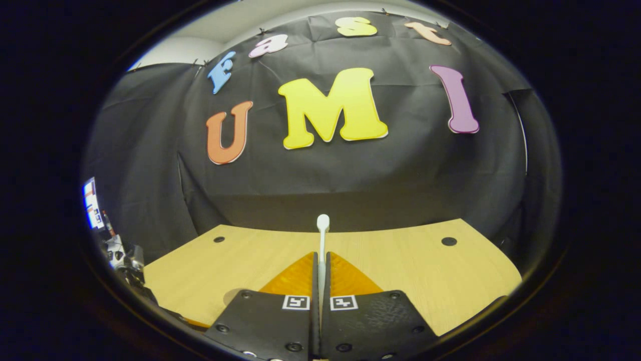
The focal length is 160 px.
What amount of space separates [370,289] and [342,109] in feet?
1.663

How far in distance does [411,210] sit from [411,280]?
273 mm

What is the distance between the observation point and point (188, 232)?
67.3cm

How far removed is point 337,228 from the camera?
549 mm

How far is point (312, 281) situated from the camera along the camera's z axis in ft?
0.308

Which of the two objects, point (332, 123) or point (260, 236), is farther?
point (260, 236)

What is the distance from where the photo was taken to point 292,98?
18.09 inches

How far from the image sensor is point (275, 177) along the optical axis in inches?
21.29

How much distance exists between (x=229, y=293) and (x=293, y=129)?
0.563 m

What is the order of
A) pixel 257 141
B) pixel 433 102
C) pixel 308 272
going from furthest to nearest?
pixel 257 141 > pixel 433 102 > pixel 308 272

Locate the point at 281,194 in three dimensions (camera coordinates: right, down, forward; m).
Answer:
(-0.125, -0.008, 0.547)

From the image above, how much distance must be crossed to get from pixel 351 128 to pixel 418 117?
0.712 feet

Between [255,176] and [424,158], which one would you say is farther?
[255,176]

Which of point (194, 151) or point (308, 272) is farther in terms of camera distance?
point (194, 151)

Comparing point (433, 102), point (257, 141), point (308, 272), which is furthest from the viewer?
point (257, 141)

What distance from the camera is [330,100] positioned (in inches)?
17.07

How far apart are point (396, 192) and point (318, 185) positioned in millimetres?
244

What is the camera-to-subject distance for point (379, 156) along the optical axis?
0.443 m

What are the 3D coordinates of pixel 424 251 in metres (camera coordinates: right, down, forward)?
(0.276, 0.165, 0.345)

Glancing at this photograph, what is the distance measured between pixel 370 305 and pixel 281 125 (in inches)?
22.30

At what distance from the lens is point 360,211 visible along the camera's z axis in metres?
0.508

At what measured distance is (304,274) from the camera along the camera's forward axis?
0.104 m

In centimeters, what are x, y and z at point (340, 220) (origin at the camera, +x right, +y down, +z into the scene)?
(7.2, 8.9, 53.4)
